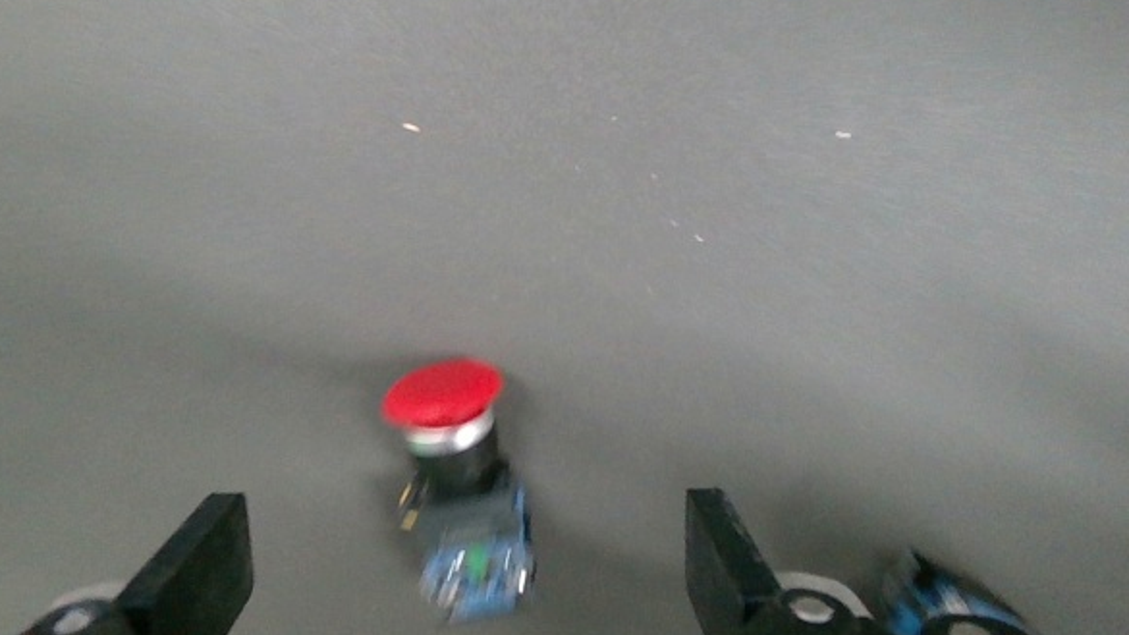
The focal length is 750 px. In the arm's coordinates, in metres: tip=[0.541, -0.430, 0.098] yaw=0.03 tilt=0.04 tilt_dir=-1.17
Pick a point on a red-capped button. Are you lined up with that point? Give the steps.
Red-capped button: pixel (440, 394)
Where the gripper would land: (481, 425)
Error right in the picture ≈ -0.013 m
Error up in the picture ≈ 0.009 m
Picture right, in the arm's axes = (cos(yaw), sin(yaw)) = (cos(0.03), sin(0.03)) = (1.000, 0.030)
Picture up, in the arm's axes = (-sin(yaw), cos(yaw)) = (-0.030, 1.000)
Move = error right * picture right + error up * picture up = -0.013 * (1.000, 0.030) + 0.009 * (-0.030, 1.000) = (-0.013, 0.009) m
Goal = tip + move = (0.541, -0.430) + (-0.013, 0.009) = (0.528, -0.421) m
Distance to move = sqrt((-0.013)^2 + 0.009^2) = 0.016 m
Lined up (within 0.02 m)? 0.016 < 0.02, so yes
